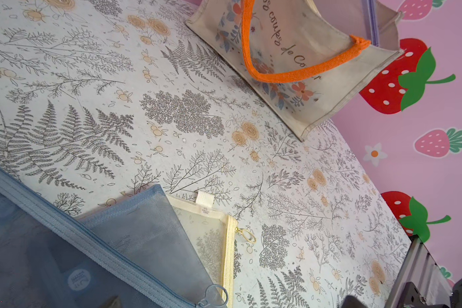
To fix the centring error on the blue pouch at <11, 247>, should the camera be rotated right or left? Left.
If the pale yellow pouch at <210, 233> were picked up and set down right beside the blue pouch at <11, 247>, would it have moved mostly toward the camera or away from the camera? Toward the camera.
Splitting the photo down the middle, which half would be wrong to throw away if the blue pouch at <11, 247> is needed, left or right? Left.
